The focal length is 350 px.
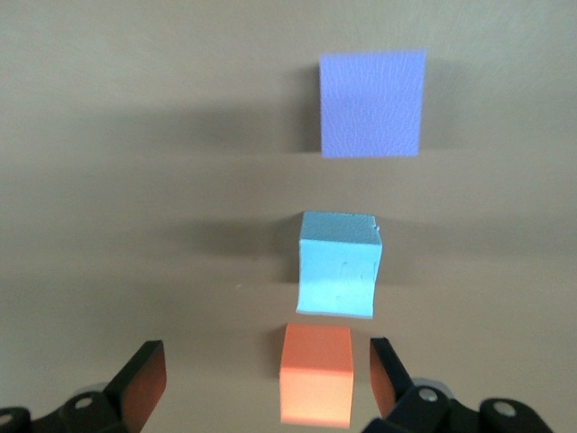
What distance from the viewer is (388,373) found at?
0.12m

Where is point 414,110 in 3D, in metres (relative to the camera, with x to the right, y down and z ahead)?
(0.074, -0.064, 0.208)

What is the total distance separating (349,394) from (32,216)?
34.0cm

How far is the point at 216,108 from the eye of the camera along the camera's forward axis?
277 millimetres

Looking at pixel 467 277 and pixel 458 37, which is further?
pixel 467 277

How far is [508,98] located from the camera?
0.25 m

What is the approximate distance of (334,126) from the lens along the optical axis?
8.53 inches

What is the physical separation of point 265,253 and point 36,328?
0.941 feet

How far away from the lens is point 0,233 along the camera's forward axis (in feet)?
1.13

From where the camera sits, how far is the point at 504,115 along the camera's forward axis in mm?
256

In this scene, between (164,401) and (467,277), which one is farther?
(164,401)

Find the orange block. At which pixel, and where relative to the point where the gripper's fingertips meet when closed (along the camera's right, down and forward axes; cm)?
(315, 374), offset (3.2, 7.5, 13.4)

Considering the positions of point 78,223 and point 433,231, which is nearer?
point 433,231

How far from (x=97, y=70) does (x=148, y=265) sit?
6.97 inches

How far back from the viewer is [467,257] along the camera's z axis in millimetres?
302

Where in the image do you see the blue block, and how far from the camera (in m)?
(337,262), 0.243 m

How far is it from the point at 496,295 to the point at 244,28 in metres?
0.31

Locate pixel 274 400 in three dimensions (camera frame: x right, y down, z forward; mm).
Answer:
(-18, 207, 392)

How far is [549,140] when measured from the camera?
0.851ft

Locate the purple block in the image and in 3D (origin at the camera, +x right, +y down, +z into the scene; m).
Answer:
[371, 103], at (0.049, -0.069, 0.209)
